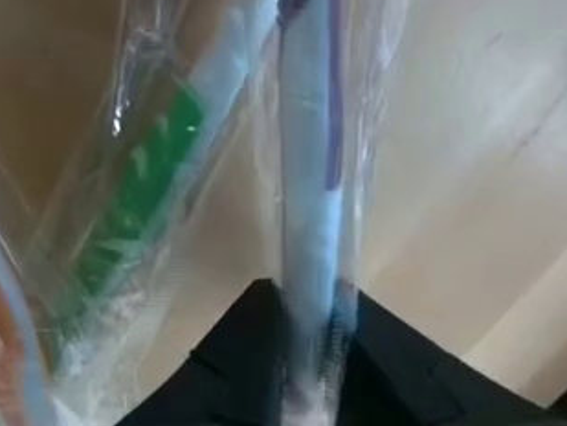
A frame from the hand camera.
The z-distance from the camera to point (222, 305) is 4.4in.
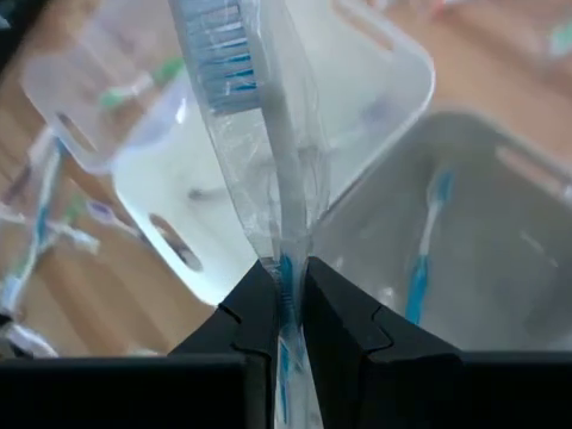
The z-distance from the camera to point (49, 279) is 15.4in.
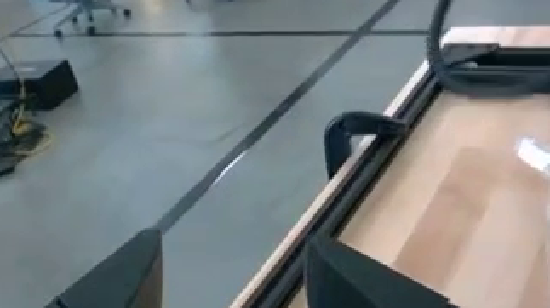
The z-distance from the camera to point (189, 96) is 114.9in.
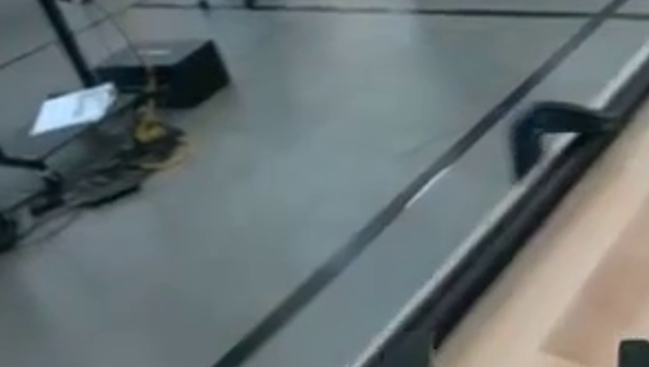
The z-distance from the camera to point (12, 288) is 97.3in.
